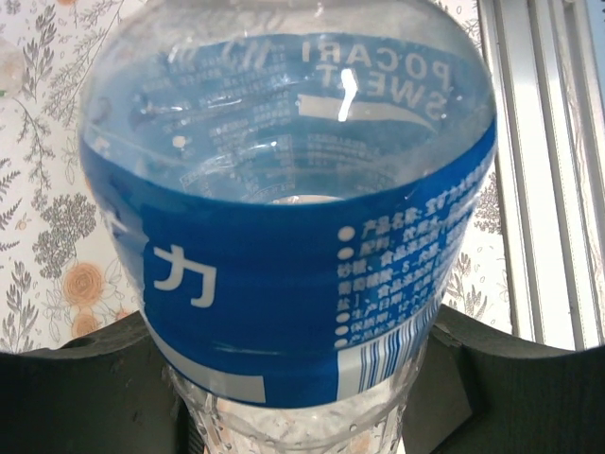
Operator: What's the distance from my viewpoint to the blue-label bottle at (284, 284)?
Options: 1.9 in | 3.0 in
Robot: 1.9 in
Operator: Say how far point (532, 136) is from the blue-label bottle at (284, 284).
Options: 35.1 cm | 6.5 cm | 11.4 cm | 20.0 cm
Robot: 35.1 cm
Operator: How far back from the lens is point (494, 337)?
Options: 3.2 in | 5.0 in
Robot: 3.2 in
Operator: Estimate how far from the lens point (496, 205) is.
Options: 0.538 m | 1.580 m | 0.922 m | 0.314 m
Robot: 0.314 m
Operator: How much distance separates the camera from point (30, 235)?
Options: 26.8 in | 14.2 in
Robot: 14.2 in
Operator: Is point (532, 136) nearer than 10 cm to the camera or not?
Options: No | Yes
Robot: No
